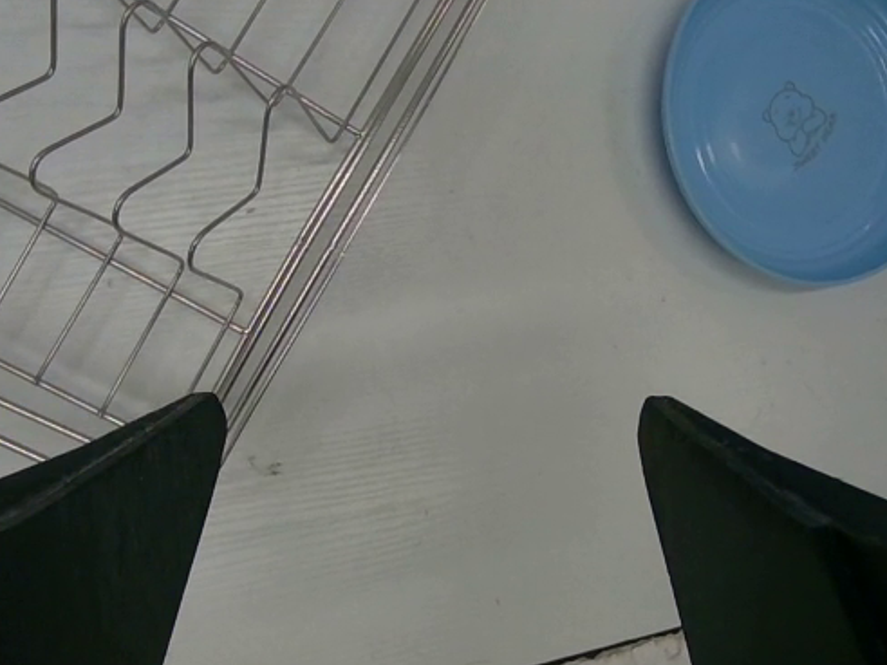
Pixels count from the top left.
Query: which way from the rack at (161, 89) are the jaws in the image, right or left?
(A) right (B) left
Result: A
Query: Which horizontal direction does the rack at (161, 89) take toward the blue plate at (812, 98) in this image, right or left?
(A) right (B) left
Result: A
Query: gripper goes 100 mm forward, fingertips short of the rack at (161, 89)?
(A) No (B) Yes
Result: B
